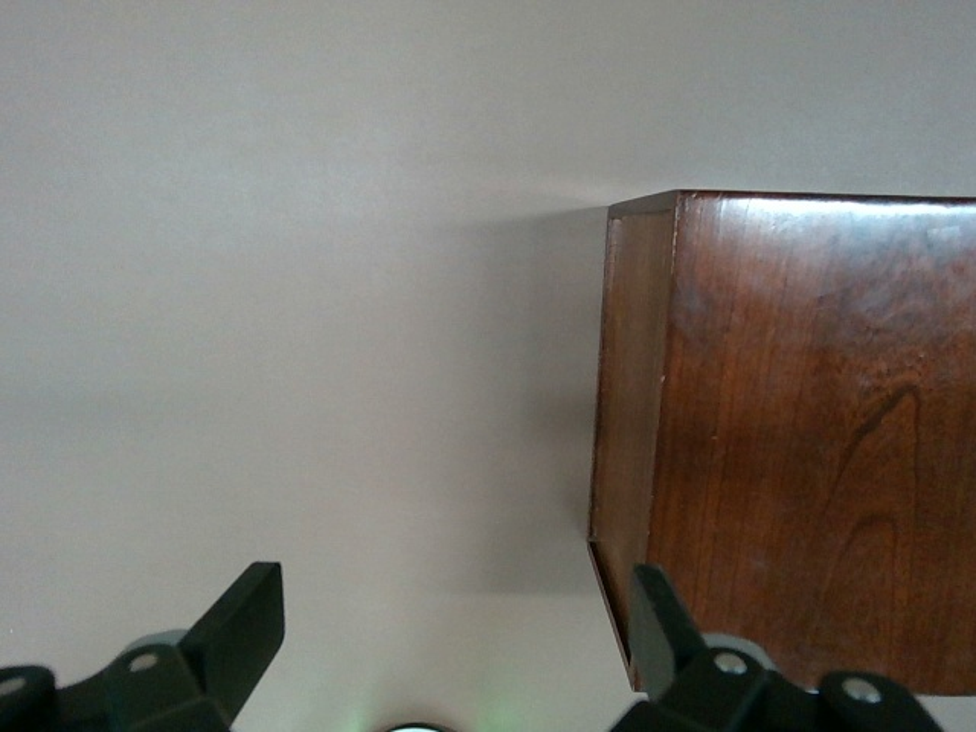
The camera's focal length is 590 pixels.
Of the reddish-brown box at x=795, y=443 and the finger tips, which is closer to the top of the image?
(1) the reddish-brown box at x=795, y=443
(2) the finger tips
(1) the reddish-brown box at x=795, y=443
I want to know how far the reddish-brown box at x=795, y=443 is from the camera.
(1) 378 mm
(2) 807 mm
(1) 378 mm
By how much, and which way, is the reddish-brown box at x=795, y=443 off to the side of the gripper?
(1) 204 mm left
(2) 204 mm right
(2) 204 mm right
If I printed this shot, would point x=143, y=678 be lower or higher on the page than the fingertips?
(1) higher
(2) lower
(2) lower
